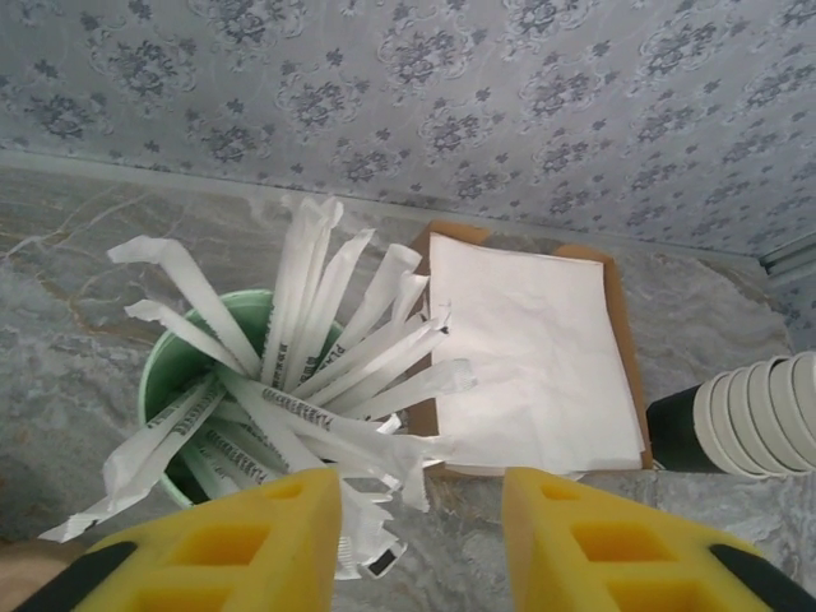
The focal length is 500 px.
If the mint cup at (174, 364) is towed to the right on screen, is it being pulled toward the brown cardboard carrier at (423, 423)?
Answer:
yes
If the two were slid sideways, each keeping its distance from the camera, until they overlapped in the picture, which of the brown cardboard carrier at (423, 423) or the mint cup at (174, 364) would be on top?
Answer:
the mint cup
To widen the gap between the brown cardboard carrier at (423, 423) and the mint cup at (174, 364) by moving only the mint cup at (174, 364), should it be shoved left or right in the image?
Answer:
left
